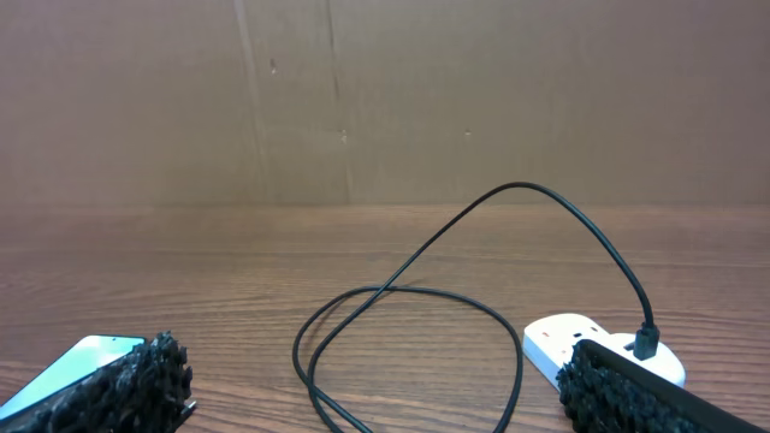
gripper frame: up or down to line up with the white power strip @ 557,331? Go down.
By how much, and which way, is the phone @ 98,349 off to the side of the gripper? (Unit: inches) Maybe 11 in left.
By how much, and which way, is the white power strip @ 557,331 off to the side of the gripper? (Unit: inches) Maybe 6 in right.
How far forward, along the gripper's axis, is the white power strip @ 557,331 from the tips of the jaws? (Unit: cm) Around 18 cm forward.
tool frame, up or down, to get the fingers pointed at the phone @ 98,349 Shift down.
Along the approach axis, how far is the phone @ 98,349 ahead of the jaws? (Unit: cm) The phone @ 98,349 is 21 cm ahead.
